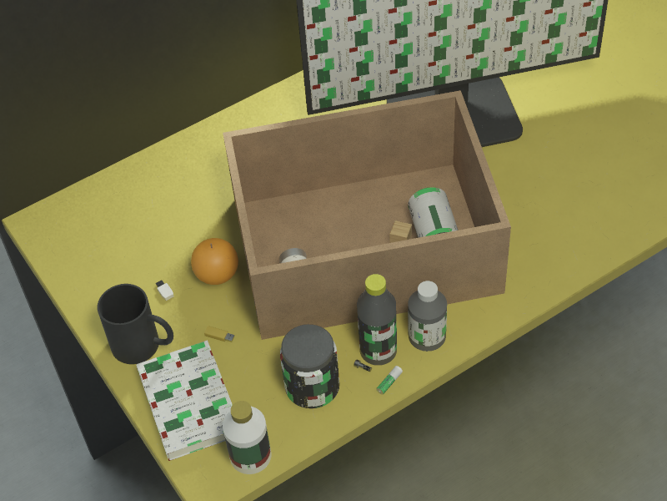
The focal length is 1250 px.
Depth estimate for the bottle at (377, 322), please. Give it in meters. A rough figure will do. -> 1.9
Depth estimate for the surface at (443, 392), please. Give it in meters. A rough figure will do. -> 2.9
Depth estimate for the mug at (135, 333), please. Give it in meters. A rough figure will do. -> 1.9
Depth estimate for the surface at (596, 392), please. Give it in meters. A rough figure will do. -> 2.9
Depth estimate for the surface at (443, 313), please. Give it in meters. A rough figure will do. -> 1.9
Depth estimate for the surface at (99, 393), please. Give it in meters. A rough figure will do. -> 2.7
